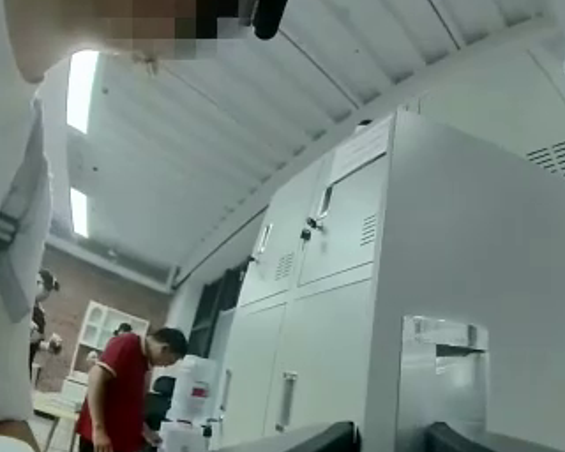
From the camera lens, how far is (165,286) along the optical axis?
15.763ft

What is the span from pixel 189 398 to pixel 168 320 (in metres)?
3.083

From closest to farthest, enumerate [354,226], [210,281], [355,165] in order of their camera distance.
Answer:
[354,226] → [355,165] → [210,281]

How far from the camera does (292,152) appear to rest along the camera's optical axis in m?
2.237

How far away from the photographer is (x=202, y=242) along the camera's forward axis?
3.852m

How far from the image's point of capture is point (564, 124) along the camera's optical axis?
22.9 cm

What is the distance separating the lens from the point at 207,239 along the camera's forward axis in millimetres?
3715

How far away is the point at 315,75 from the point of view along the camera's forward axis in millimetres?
1674

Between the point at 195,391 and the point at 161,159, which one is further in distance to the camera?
the point at 161,159

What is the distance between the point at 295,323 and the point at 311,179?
447mm

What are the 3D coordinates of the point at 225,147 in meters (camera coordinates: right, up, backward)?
(-0.485, 0.646, -2.371)

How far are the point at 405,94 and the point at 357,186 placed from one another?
1.208m

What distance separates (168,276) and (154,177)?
2489 mm

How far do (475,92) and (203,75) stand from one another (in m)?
1.876

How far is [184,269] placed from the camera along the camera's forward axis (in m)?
4.521

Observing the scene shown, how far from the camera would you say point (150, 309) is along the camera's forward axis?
461.6 centimetres

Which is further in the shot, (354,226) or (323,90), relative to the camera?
(323,90)

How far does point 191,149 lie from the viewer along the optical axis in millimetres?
2476

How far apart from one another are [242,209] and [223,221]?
511 millimetres

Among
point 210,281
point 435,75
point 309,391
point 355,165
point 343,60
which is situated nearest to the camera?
point 309,391

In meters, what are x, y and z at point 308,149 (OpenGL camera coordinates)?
(0.176, 0.593, -2.131)

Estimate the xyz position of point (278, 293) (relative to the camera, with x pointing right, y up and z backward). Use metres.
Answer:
(-0.015, -0.153, -0.619)

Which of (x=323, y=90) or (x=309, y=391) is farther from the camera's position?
(x=323, y=90)
